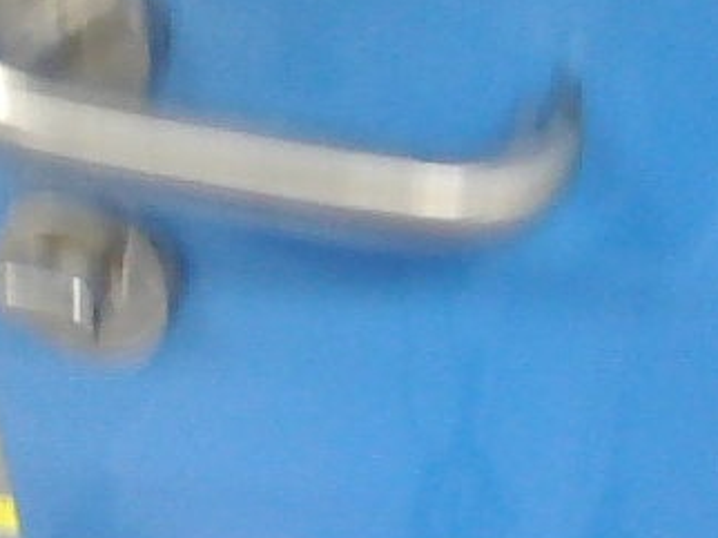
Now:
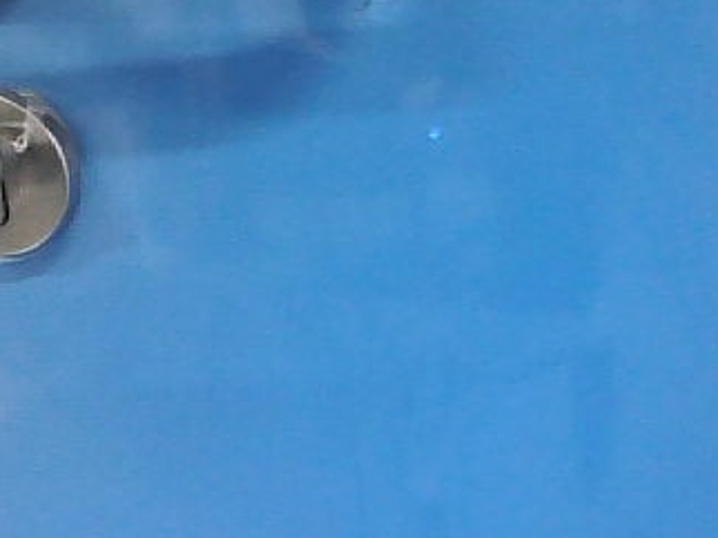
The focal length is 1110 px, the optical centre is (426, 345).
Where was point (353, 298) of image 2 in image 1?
[448, 451]
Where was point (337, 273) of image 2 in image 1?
[436, 428]
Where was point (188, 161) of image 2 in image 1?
[296, 304]
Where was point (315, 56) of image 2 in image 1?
hidden
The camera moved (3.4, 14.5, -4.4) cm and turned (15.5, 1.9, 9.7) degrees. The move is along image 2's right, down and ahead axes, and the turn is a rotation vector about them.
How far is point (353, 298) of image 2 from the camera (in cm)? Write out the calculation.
In image 1: (448, 451)
Lens distortion: small
Without the rotation = (448, 451) rotated by (-15.5, -1.9, -9.7) degrees = (457, 766)
Shift in y = 766 - 298 = 468 px
Pixels from centre = 766 - 345 = 421 px
Depth = (focal length * move down - pixels from centre * move ahead) / shift = (1110 * 14.5 - 421 * (-4.4)) / 468 = (16095 - (-1852.4)) / 468 = 17947.4 / 468 = 38.3 cm
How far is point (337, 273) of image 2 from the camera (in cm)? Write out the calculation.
In image 1: (436, 428)
Lens distortion: small
Without the rotation = (436, 428) rotated by (-15.5, -1.9, -9.7) degrees = (440, 743)
Shift in y = 743 - 273 = 470 px
Pixels from centre = 743 - 345 = 398 px
Depth = (focal length * move down - pixels from centre * move ahead) / shift = (1110 * 14.5 - 398 * (-4.4)) / 470 = (16095 - (-1751.2)) / 470 = 17846.2 / 470 = 38.0 cm
